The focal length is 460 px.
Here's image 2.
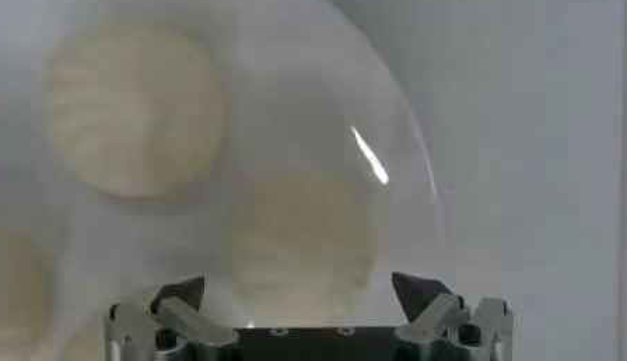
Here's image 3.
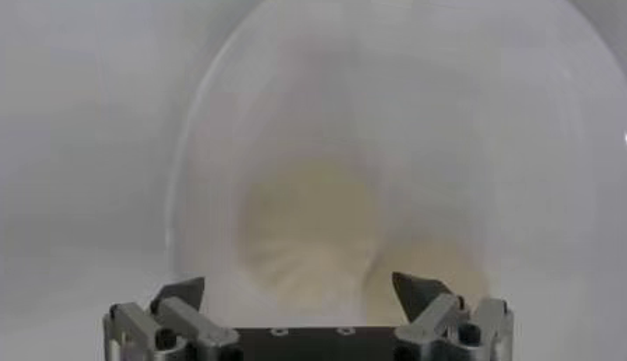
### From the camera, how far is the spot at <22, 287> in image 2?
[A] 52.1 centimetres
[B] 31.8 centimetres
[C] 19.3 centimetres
[C] 19.3 centimetres

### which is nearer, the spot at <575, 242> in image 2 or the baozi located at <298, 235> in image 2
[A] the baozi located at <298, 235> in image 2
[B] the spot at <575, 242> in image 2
[A] the baozi located at <298, 235> in image 2

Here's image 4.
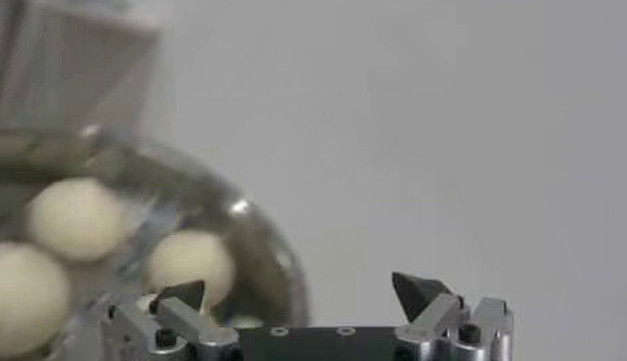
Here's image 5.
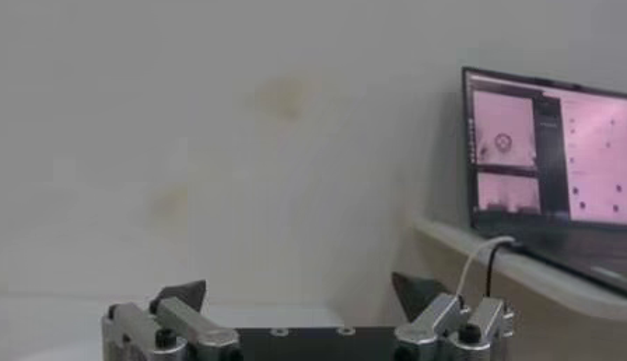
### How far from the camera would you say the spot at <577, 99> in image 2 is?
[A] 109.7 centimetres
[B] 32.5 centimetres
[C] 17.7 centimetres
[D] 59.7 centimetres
[B] 32.5 centimetres

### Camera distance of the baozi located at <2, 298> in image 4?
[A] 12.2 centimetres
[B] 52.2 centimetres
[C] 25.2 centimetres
[C] 25.2 centimetres

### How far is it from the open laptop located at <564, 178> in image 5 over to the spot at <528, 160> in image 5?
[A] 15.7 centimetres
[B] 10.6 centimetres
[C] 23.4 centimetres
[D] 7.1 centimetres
[D] 7.1 centimetres

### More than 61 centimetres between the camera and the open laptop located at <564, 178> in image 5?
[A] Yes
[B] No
[A] Yes

